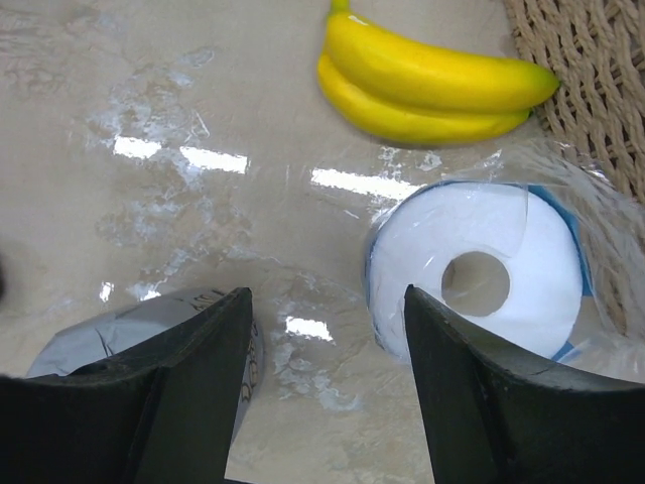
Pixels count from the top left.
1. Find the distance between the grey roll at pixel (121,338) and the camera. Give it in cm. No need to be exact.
20 cm
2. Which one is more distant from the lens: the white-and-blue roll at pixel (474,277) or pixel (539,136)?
Pixel (539,136)
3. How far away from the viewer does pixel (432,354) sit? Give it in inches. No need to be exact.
4 in
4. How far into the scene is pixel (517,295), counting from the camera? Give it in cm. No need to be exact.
20 cm
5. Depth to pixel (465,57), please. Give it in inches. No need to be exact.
9 in
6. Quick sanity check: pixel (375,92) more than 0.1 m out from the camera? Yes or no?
Yes
